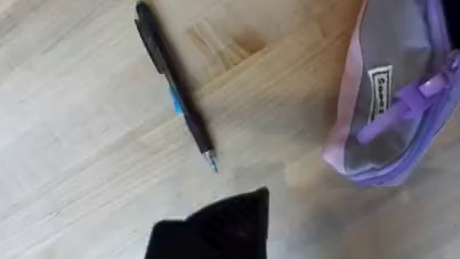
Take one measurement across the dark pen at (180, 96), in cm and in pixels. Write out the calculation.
Actual span ≈ 14.6 cm
Endpoints: (138, 4), (215, 172)
Apparent span = √((215 - 138)² + (172 - 4)²) = 185 px
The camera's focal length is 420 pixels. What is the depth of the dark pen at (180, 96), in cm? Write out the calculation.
Distance from the camera = focal length × actual span / apparent span = 420 × 14.6 / 185 = 33.1 cm
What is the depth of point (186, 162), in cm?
34.8
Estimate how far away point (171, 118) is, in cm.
34.5
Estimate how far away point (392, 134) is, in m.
0.267
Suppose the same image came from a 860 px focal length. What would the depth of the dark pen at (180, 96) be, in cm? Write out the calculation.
Distance from the camera = focal length × actual span / apparent span = 860 × 14.6 / 185 = 67.9 cm
